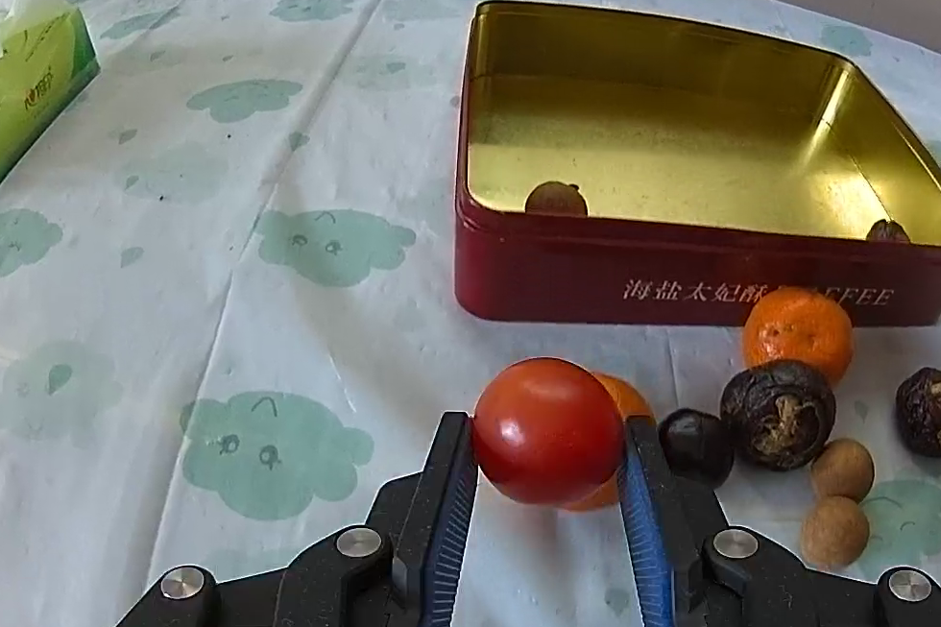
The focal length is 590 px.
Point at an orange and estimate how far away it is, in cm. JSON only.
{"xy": [793, 322], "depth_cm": 19.1}
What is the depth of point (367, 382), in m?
0.191
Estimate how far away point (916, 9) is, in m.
0.589
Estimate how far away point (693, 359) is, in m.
0.215
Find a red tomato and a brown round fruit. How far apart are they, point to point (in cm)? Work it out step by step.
Red tomato: pixel (548, 439), depth: about 10.1 cm
Brown round fruit: pixel (841, 473), depth: about 16.7 cm
Offset across the image: about 10.2 cm
Depth offset = 16.7 - 10.1 = 6.6 cm
Straight-line distance = sqrt(offset across the image^2 + depth offset^2) = sqrt(10.2^2 + 6.6^2) = 12.1 cm
